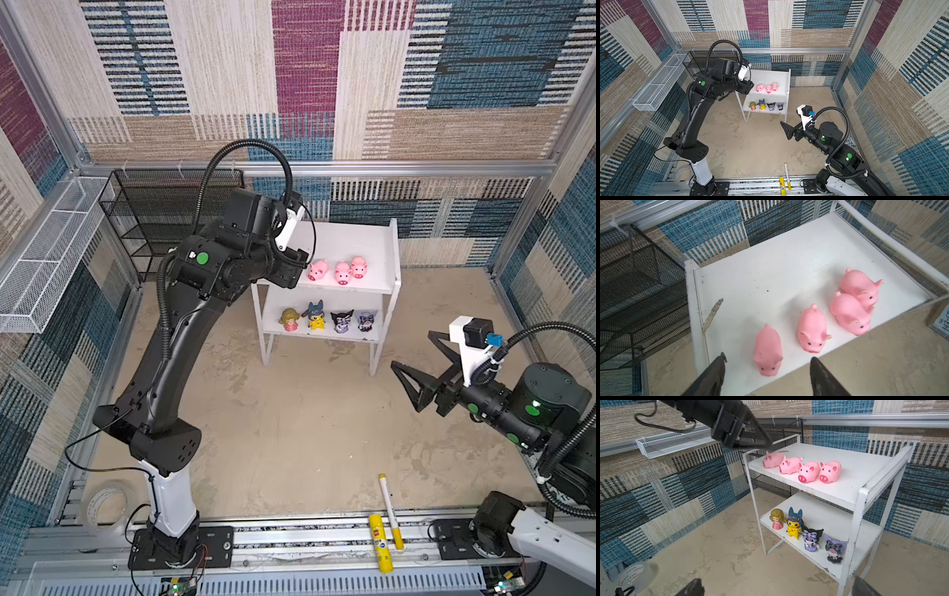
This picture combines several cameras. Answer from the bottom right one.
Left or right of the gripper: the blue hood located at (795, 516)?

right

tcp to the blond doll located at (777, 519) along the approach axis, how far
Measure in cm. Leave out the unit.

29.4

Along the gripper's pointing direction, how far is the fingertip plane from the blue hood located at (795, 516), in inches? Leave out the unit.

10.3

